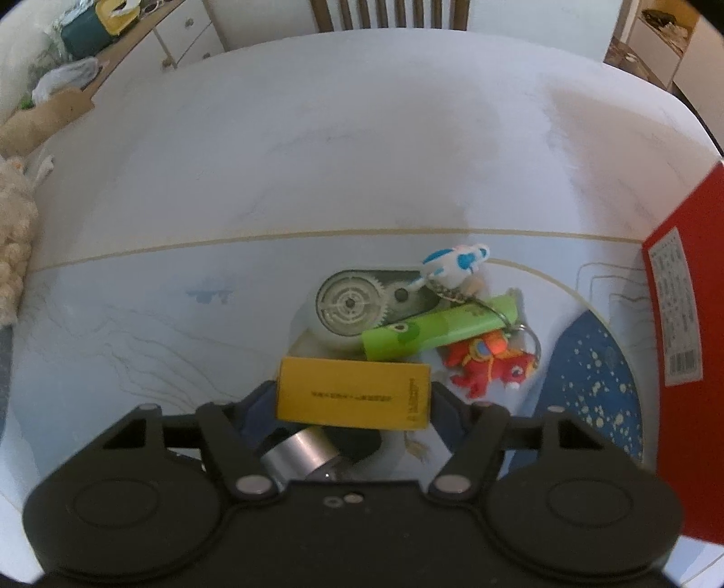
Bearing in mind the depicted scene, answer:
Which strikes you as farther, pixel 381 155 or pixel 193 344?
pixel 381 155

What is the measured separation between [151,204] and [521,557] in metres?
0.332

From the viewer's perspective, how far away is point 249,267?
21.8 cm

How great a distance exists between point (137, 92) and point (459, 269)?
1.716 feet

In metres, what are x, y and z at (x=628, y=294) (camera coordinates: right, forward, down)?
(0.191, 0.178, -0.011)

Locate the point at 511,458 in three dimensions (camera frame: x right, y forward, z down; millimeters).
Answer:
(81, 149, 78)

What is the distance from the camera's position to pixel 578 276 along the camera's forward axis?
0.187 m

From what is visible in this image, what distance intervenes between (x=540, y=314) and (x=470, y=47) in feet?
1.024

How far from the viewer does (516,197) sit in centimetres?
21.1

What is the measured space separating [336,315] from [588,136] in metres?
0.279

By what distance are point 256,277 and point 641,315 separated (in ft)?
0.888

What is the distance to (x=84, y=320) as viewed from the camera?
229mm

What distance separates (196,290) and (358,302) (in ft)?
0.391

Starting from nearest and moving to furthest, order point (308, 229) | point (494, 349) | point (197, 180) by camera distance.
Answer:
1. point (494, 349)
2. point (308, 229)
3. point (197, 180)

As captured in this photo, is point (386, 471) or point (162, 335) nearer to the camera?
point (386, 471)

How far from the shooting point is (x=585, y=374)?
168mm

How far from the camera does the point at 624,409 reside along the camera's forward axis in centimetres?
15.6

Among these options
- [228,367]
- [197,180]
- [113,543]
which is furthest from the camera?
[197,180]

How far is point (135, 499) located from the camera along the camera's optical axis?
1.75 inches

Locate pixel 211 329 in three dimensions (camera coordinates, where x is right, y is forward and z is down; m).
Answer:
(-0.095, 0.208, 0.013)

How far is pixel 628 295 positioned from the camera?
0.178 m

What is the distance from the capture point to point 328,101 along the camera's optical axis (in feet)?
0.865
